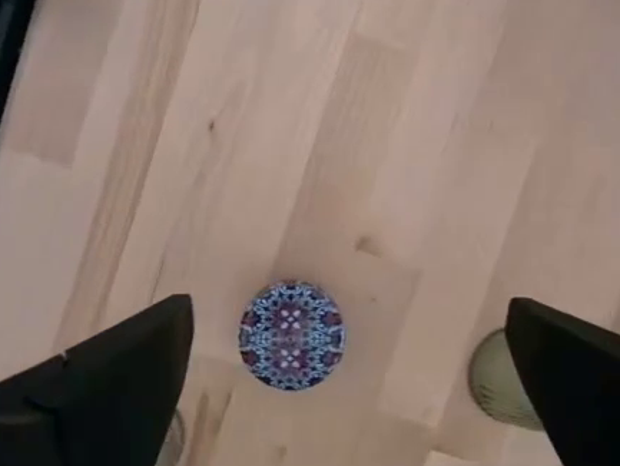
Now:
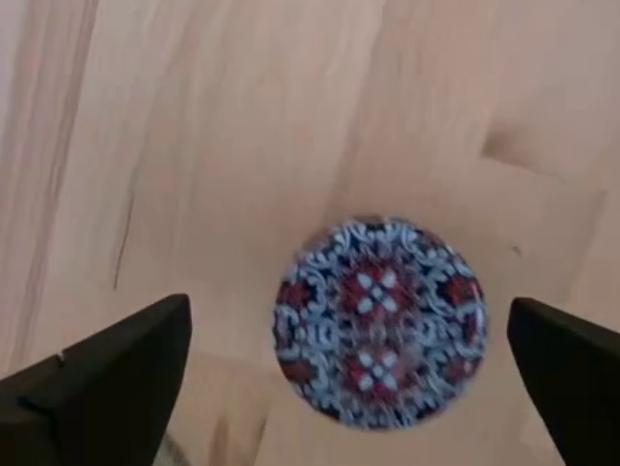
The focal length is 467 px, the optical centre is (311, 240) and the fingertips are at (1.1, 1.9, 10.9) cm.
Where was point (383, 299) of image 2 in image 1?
[293, 322]
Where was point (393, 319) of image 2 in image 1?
[297, 332]
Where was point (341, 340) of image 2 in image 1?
[272, 342]
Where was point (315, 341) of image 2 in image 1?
[259, 343]
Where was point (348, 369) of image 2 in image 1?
[275, 357]
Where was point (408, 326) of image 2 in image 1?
[305, 336]
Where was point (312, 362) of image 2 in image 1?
[257, 353]
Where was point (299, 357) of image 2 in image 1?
[251, 350]
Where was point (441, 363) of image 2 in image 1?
[321, 355]
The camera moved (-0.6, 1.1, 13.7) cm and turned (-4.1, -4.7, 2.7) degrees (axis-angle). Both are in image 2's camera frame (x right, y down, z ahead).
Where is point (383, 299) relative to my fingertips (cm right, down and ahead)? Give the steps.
In image 1: (293, 322)
Lens distortion: small
Without the rotation = (293, 322) rotated by (4.1, 4.7, -2.7) degrees = (334, 288)
Parallax in x = 334 − 383 = -49 px
Pixels from centre = 334 − 311 = 23 px
Depth = (focal length × move right − pixels from centre × move ahead) / parallax = (467 × (-0.6) − 23 × 13.7) / (-49) = (-280.2 − 315.1) / (-49) = -595.3 / (-49) = 12.1 cm
Right of the camera = (x − centre x) × depth / focal length = (383 − 311) × 12.1 / 467 = 1.9 cm
Down from the camera = (y − centre y) × depth / focal length = (299 − 240) × 12.1 / 467 = 1.5 cm
From the fingertips = (right, down, depth) − fingertips = (1.9, 1.5, 12.1) − (1.1, 1.9, 10.9) = (0.8, -0.4, 1.2) cm
Between the fingers? maybe
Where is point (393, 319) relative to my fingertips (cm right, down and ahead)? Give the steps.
In image 1: (297, 332)
Lens distortion: small
Without the rotation = (297, 332) rotated by (4.1, 4.7, -2.7) degrees = (339, 297)
Parallax in x = 339 − 393 = -54 px
Pixels from centre = 339 − 311 = 28 px
Depth = (focal length × move right − pixels from centre × move ahead) / parallax = (467 × (-0.6) − 28 × 13.7) / (-54) = (-280.2 − 383.6) / (-54) = -663.8 / (-54) = 12.3 cm
Right of the camera = (x − centre x) × depth / focal length = (393 − 311) × 12.3 / 467 = 2.2 cm
Down from the camera = (y − centre y) × depth / focal length = (319 − 240) × 12.3 / 467 = 2.1 cm
From the fingertips = (right, down, depth) − fingertips = (2.2, 2.1, 12.3) − (1.1, 1.9, 10.9) = (1.1, 0.2, 1.4) cm
Between the fingers? maybe
